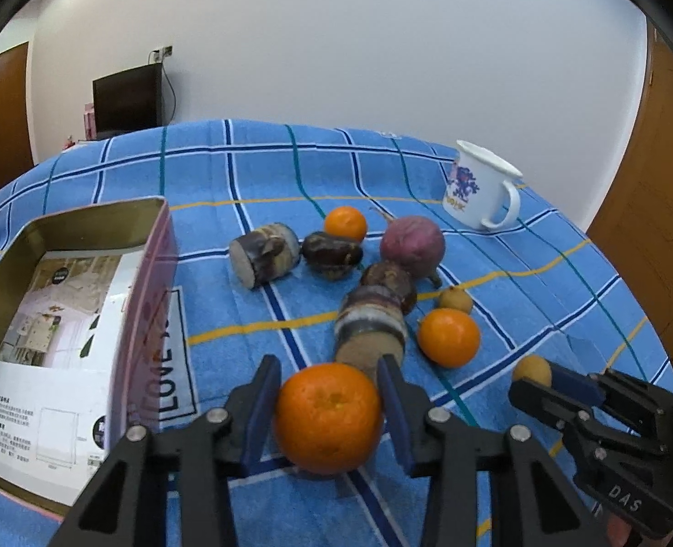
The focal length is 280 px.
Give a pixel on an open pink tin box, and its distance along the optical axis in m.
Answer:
[149, 300], 0.121 m

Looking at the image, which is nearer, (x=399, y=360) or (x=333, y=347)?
(x=399, y=360)

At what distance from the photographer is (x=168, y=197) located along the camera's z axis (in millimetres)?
243

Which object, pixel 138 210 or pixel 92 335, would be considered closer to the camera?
pixel 92 335

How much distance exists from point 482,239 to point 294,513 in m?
0.334

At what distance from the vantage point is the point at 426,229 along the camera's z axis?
192 millimetres

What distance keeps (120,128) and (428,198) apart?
6.480 ft

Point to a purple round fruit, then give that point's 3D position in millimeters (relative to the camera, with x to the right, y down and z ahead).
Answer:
(412, 245), at (53, -20, 190)

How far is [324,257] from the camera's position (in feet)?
0.601

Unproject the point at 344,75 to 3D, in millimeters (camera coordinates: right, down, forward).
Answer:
(43, -879, 1012)

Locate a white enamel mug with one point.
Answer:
(478, 185)

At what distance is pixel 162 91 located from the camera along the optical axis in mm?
1162

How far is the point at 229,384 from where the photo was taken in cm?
12.6

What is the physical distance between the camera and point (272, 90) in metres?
1.121

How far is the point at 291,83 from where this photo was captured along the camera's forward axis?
108.5cm

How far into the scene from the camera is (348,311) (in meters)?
0.150

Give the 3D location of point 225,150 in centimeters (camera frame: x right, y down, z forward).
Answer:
(-12.4, -14.2, 27.8)

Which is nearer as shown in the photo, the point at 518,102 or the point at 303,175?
the point at 303,175

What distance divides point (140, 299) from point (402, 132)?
4.093 feet

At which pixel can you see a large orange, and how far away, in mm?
(328, 419), 89 mm

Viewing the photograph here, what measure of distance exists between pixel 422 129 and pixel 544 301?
1074 millimetres
